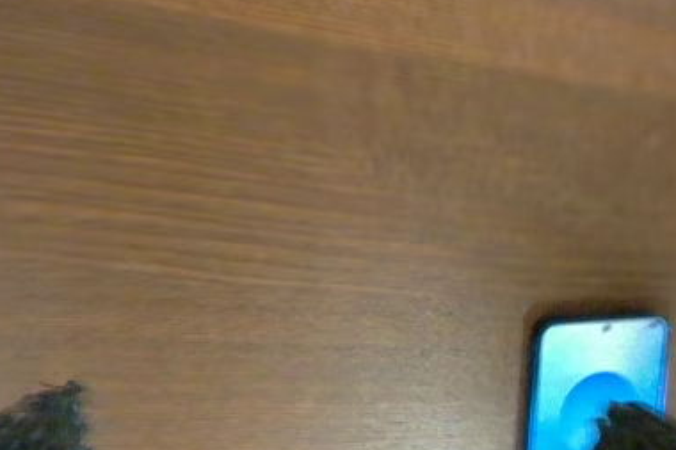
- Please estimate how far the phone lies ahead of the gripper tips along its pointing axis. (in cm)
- 15.3 cm
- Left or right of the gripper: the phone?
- Right
